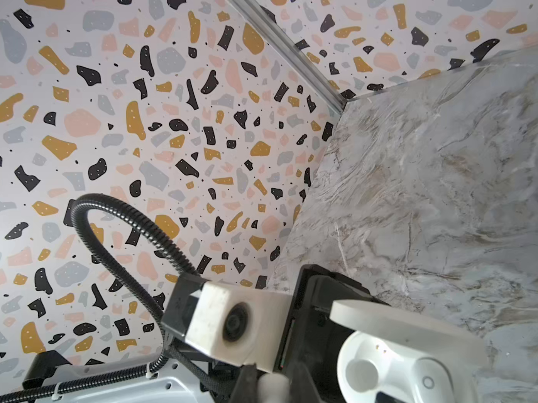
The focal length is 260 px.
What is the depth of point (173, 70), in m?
0.603
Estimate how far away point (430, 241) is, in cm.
43.4
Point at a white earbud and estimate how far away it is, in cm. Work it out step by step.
Position in the image: (430, 378)
Endpoints: (414, 396), (452, 387)
Span in pixels = √((452 − 414)² + (396 − 387)²) = 39 px
Physical span ≈ 1.5 cm
Depth = focal length × physical span / span in pixels = 260 × 1.5 / 39 = 10.0 cm
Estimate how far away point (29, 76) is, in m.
0.494
